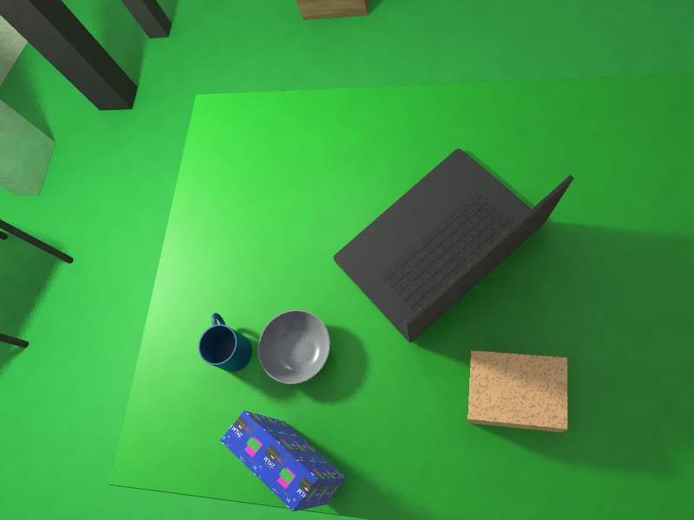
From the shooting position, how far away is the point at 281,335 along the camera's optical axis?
115.8 centimetres

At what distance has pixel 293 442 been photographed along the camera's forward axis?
3.210 ft

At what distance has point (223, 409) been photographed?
1141mm

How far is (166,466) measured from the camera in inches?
44.30

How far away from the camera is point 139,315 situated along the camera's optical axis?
227.3 cm

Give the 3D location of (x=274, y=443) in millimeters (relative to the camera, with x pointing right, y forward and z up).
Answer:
(-112, 887, -283)

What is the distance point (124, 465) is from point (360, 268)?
61.3 cm

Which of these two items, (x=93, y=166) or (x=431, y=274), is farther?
(x=93, y=166)

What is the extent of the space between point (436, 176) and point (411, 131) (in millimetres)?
134

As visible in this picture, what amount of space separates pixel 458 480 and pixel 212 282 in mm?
639

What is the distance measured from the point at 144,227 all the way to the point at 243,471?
1.569m

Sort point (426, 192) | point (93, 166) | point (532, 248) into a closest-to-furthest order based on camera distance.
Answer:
1. point (532, 248)
2. point (426, 192)
3. point (93, 166)

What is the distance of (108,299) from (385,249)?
1567mm

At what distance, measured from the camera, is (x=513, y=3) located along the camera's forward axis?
2.412 m

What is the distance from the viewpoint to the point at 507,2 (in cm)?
242.1

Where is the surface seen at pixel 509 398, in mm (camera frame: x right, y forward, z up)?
(272, 962, -231)

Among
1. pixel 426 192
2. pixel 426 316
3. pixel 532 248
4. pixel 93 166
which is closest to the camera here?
pixel 426 316

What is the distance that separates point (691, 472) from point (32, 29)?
2.476m

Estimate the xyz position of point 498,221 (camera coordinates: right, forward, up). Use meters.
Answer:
(0.301, 1.143, 0.077)

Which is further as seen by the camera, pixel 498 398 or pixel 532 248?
pixel 532 248

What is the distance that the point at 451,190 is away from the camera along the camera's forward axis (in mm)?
1187

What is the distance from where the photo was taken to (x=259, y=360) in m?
1.114

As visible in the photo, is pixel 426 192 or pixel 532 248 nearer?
pixel 532 248
